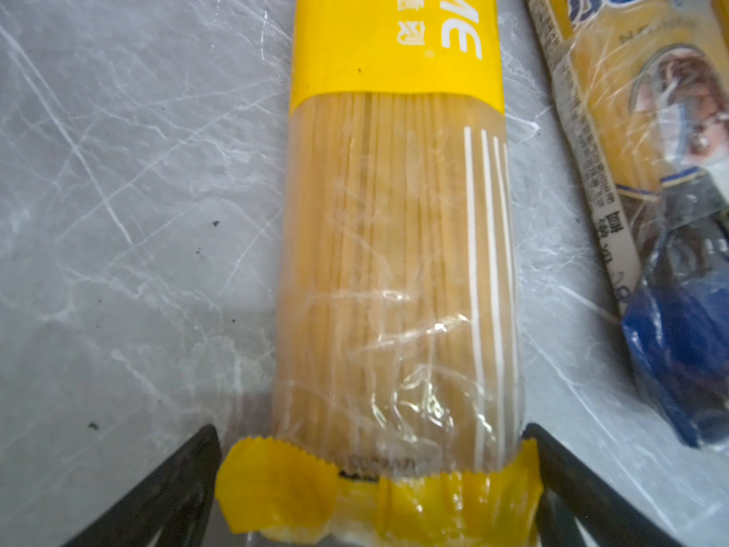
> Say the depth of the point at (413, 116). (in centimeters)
Approx. 9.2 cm
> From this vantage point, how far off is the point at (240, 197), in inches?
Approx. 4.7 in
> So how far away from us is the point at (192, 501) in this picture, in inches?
Approx. 3.3 in
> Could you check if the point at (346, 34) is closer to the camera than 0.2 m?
Yes
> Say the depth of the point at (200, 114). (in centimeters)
Approx. 12.4 cm
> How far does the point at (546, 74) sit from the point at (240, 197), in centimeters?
Approx. 14.6 cm
